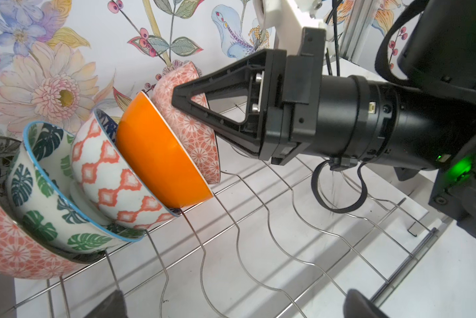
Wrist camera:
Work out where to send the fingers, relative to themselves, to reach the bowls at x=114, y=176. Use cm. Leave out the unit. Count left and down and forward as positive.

+8.6, -1.7, +8.2

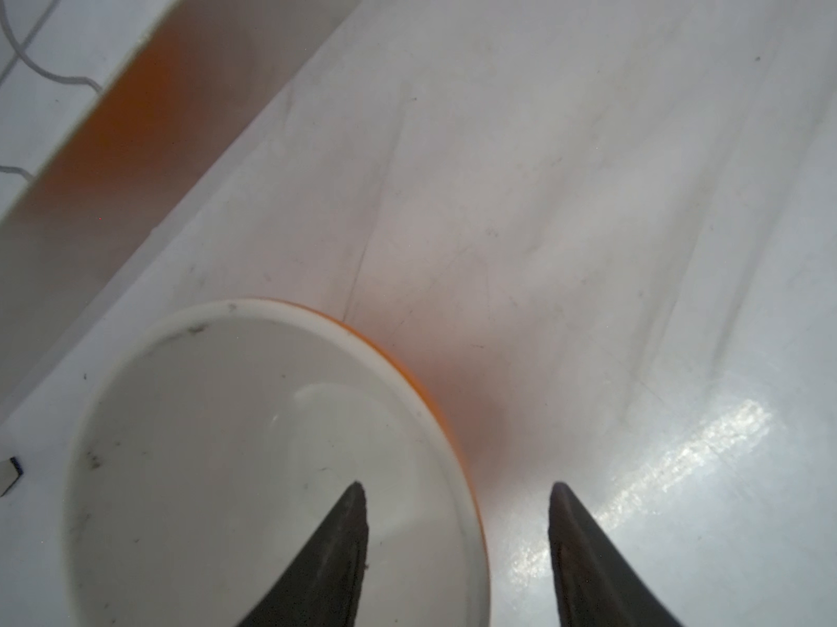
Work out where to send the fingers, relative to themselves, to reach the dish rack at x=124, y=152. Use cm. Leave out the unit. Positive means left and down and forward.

+8.0, -8.0, +3.1

